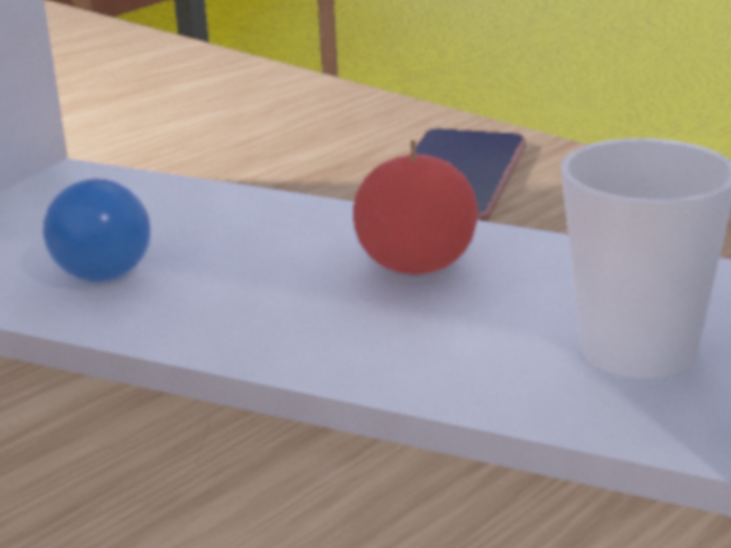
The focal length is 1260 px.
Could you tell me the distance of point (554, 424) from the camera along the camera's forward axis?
493mm

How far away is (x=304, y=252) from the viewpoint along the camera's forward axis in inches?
25.60

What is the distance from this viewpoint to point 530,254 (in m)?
0.636

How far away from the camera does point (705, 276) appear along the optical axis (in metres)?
0.502

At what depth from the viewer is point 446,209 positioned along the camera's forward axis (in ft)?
1.934

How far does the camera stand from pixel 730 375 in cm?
51.8

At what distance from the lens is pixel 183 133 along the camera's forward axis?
0.870 metres
